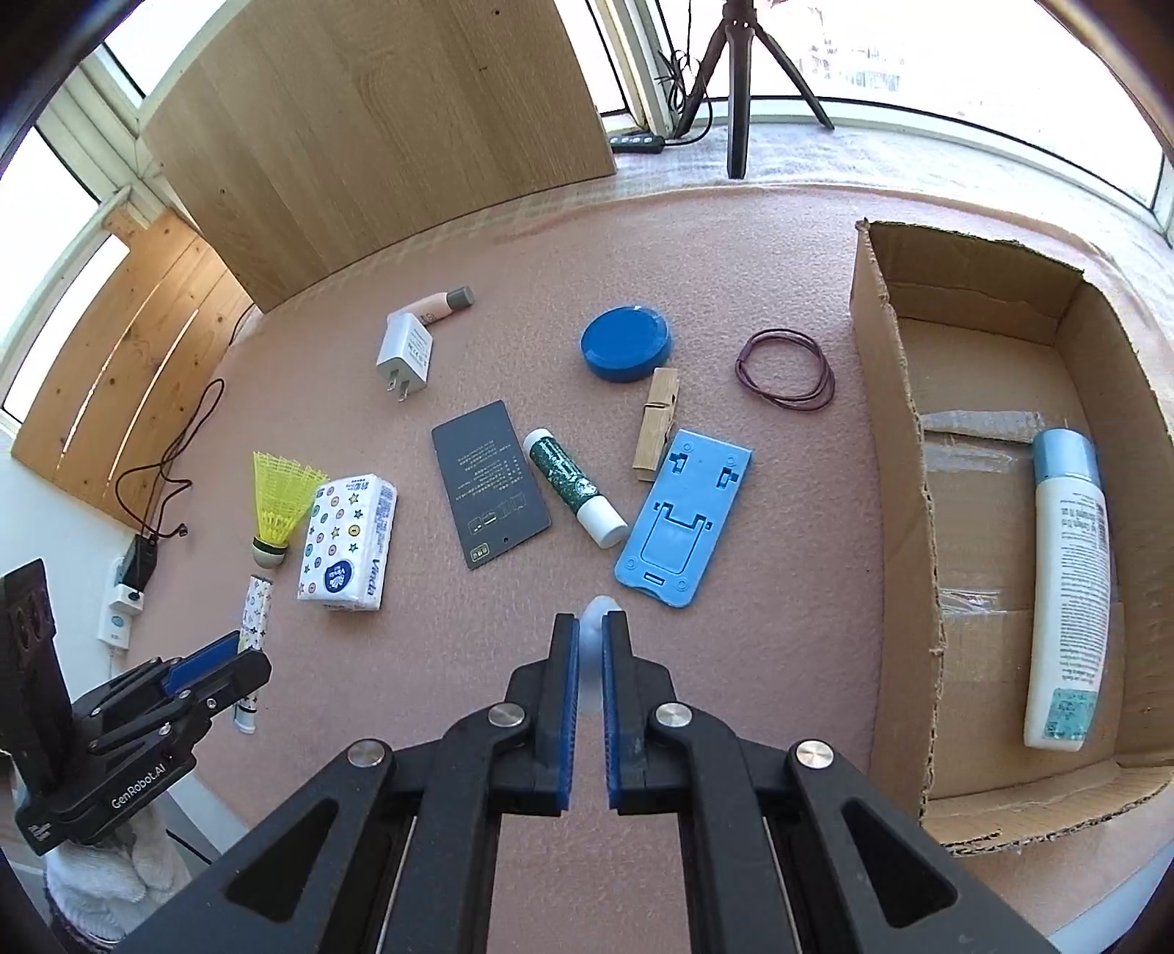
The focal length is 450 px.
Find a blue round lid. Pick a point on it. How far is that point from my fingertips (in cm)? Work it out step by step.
Where the fingertips would meet: at (592, 634), depth: about 12.9 cm
Blue round lid: at (625, 343), depth: about 23.2 cm
Forward = object depth - fingertip depth = 23.2 - 12.9 = 10.3 cm
Right of the fingertips: about 1.8 cm
Down from the fingertips: about -12.6 cm
Straight-line distance = sqrt(forward^2 + right^2 + down^2) = sqrt(10.3^2 + 1.8^2 + (-12.6)^2) = 16.4 cm
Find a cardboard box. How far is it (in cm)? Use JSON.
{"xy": [952, 455], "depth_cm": 16.1}
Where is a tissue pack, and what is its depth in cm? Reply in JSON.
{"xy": [344, 558], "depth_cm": 21.5}
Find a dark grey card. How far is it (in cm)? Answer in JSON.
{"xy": [495, 498], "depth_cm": 23.2}
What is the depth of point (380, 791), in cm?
5.4
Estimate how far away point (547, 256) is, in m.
0.31
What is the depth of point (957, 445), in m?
0.16
